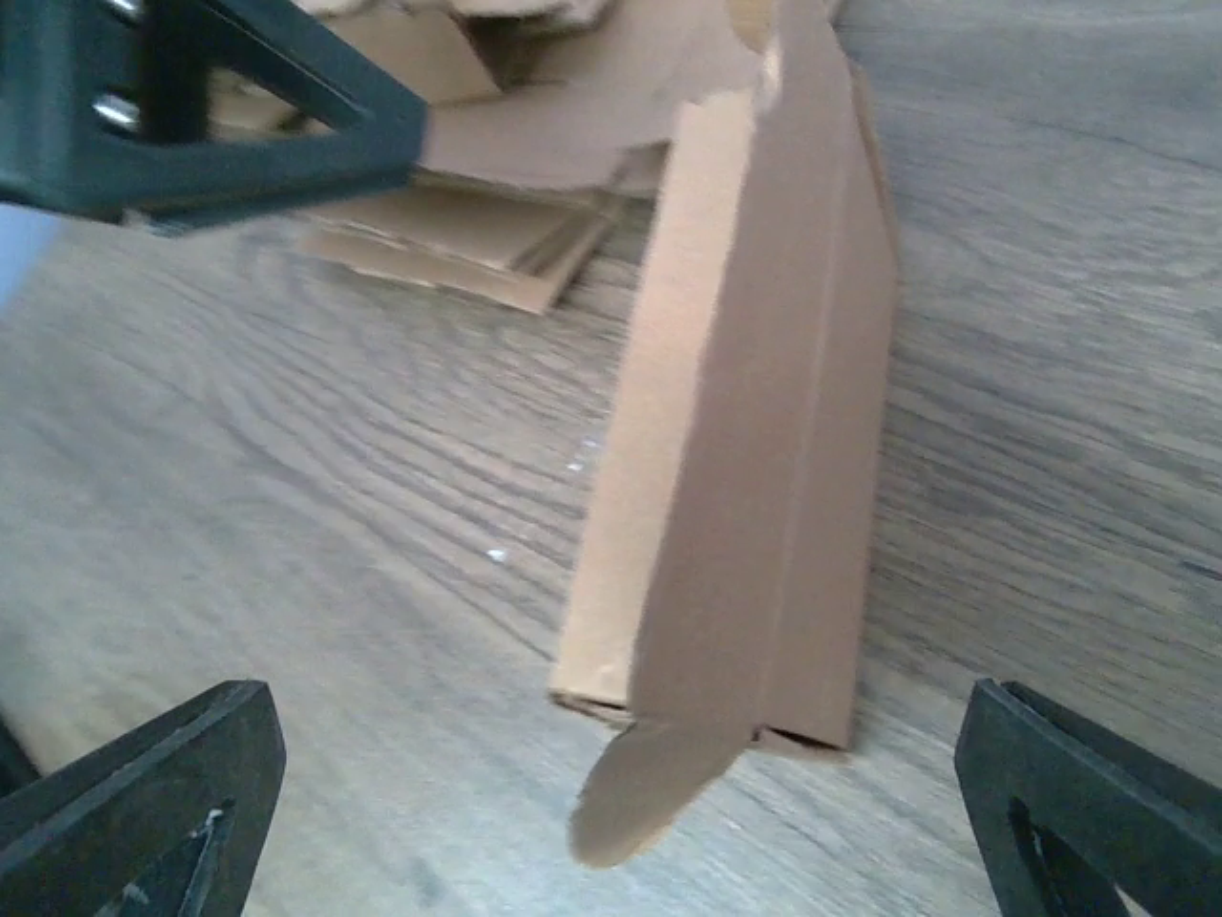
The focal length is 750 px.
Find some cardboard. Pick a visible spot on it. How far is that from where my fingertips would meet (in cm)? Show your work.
Where the fingertips would meet: at (619, 727), depth ≈ 9.5 cm
Cardboard: at (718, 597), depth ≈ 14.1 cm
Ahead = object depth - fingertip depth = 14.1 - 9.5 = 4.6 cm
Right of the fingertips ≈ 2.0 cm
Down from the fingertips ≈ -0.8 cm
Straight-line distance = √(ahead² + right² + down²) = √(4.6² + 2.0² + (-0.8)²) = 5.1 cm
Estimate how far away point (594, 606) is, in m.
0.180
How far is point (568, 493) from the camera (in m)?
0.300
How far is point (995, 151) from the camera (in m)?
0.282
